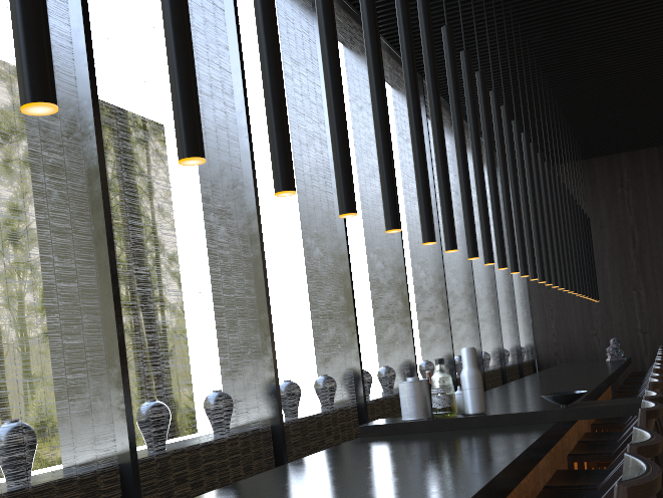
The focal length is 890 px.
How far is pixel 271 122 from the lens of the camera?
2458 mm

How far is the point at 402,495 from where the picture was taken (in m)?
2.52

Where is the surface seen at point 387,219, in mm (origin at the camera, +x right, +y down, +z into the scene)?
(212, -109, 3402)

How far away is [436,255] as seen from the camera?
30.5ft

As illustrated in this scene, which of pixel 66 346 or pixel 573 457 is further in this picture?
pixel 573 457

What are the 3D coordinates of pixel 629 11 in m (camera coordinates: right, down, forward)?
(2.66, -2.10, 8.28)

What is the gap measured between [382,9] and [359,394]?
3.24 metres

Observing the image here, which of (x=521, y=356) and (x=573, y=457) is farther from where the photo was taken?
(x=521, y=356)

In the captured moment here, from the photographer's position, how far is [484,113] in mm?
5780

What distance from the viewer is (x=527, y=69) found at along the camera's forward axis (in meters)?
9.62

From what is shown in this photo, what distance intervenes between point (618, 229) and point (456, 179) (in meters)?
4.82

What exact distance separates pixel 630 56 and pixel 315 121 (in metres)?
4.71

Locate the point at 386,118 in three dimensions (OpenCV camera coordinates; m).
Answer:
(0.21, -0.49, 3.45)

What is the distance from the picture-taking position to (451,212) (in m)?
4.34

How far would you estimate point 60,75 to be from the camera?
12.0 ft

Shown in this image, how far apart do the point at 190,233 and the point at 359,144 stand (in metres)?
3.13

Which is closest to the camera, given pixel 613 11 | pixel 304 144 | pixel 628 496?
pixel 628 496

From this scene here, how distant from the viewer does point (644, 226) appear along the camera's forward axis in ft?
47.1

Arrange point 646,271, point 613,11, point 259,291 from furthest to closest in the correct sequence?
1. point 646,271
2. point 613,11
3. point 259,291

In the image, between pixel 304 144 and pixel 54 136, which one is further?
pixel 304 144

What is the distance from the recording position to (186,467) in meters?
4.04

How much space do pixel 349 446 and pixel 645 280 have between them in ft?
36.8

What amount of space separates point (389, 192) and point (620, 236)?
1190 centimetres
